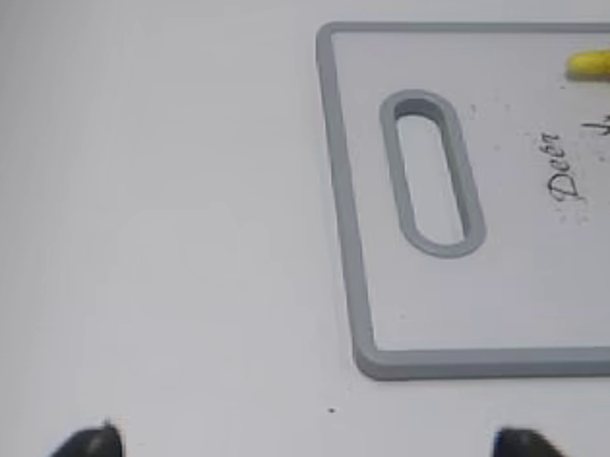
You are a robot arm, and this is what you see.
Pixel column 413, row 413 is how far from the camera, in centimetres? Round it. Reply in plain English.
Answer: In camera coordinates, pixel column 413, row 413 has a depth of 38 centimetres.
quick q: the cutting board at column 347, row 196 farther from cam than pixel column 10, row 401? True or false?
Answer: true
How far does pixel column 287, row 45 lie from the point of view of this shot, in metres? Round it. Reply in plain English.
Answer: Seen from the camera, pixel column 287, row 45 lies at a depth of 0.53 metres.
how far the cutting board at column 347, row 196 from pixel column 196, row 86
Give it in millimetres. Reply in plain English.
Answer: The vector from the cutting board at column 347, row 196 to pixel column 196, row 86 has a length of 110 millimetres.
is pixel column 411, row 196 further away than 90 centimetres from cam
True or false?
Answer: false
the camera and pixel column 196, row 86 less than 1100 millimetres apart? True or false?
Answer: true
